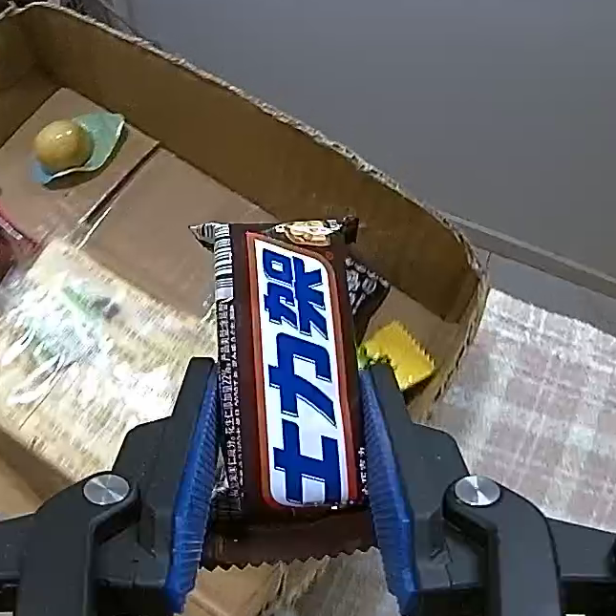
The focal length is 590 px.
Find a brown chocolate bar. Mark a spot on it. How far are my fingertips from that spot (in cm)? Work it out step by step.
Where the fingertips would meet: at (287, 392), depth ≈ 12.9 cm
Brown chocolate bar: at (287, 499), depth ≈ 9.2 cm
Forward = object depth − fingertip depth = 9.2 − 12.9 = -3.7 cm
Right of the fingertips ≈ 0.0 cm
Down from the fingertips ≈ 0.9 cm
Total distance = √(forward² + right² + down²) = √((-3.7)² + 0.0² + 0.9²) = 3.8 cm
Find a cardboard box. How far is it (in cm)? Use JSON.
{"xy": [202, 153], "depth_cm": 26.5}
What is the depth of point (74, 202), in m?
0.270
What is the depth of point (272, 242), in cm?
11.8
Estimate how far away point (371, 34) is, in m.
0.694
